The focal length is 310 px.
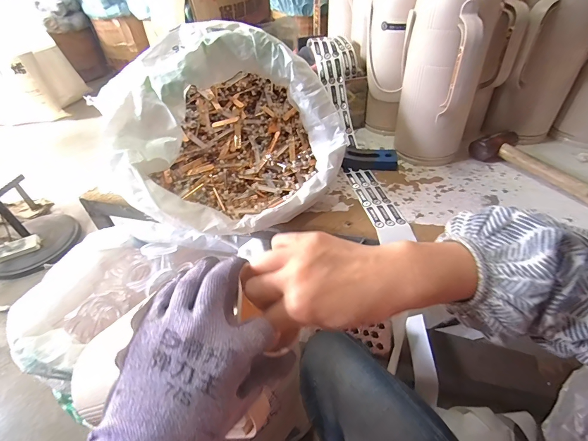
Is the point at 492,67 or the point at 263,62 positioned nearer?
the point at 263,62

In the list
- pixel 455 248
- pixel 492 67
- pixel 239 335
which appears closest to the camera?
pixel 239 335

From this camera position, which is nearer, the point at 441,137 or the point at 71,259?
the point at 71,259

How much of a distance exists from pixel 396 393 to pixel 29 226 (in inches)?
78.48

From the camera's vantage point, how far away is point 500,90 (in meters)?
0.649

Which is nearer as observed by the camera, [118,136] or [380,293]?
[380,293]

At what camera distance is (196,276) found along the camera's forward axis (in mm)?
213

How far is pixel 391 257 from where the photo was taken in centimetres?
21.3

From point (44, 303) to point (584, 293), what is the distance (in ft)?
2.100

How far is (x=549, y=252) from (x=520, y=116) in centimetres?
62.1

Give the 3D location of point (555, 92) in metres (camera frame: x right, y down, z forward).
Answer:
(0.543, -0.266, 0.637)

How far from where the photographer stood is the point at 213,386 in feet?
0.534

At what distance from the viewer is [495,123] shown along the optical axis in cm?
71.0

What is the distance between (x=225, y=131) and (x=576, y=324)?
0.573m

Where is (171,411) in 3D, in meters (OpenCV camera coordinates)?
(-0.062, 0.097, 0.156)

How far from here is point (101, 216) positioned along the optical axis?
2.185 feet

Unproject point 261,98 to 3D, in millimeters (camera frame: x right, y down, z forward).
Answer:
(-72, -274, 688)

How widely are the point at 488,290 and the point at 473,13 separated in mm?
463

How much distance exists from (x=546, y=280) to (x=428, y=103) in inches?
18.25

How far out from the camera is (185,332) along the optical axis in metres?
0.174

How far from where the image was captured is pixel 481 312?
221 mm

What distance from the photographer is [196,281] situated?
0.208m

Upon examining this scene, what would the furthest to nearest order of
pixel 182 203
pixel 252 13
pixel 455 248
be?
pixel 252 13
pixel 182 203
pixel 455 248
